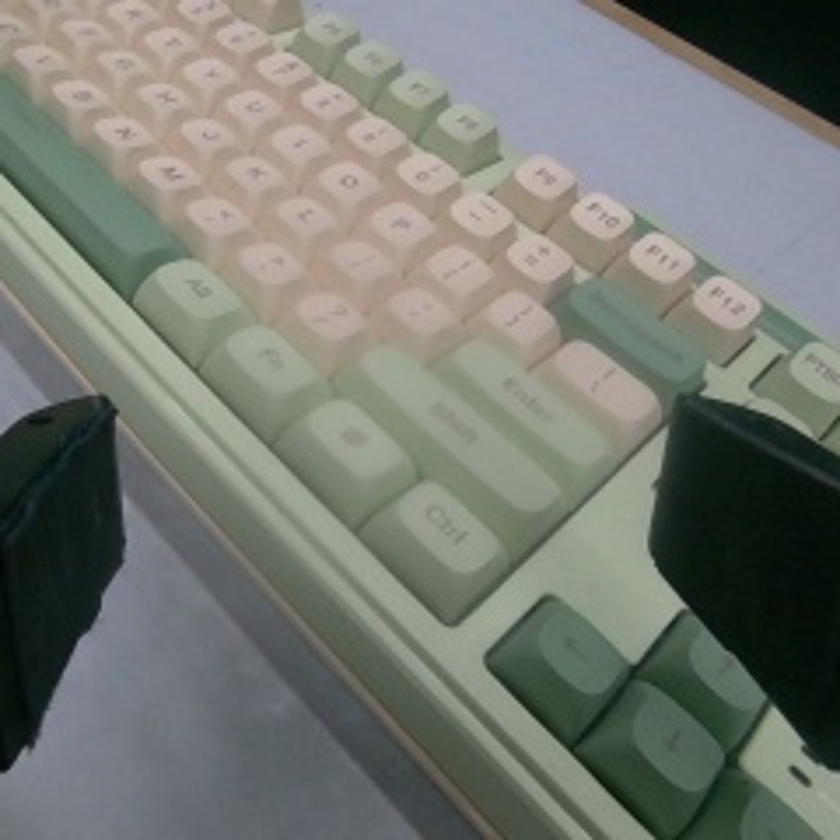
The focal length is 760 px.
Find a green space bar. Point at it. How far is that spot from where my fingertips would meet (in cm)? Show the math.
Where the fingertips would meet: pixel (387, 478), depth ~ 11.2 cm
Green space bar: pixel (96, 211), depth ~ 16.8 cm
Ahead = object depth - fingertip depth = 16.8 - 11.2 = 5.6 cm
Right of the fingertips ~ -6.0 cm
Down from the fingertips ~ -5.5 cm
Distance = sqrt(ahead**2 + right**2 + down**2) = sqrt(5.6**2 + (-6.0)**2 + (-5.5)**2) = 9.9 cm
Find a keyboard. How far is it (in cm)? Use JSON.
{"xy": [393, 334], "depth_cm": 16.5}
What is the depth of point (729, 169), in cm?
32.4
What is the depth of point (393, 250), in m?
0.181
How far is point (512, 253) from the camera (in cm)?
18.3
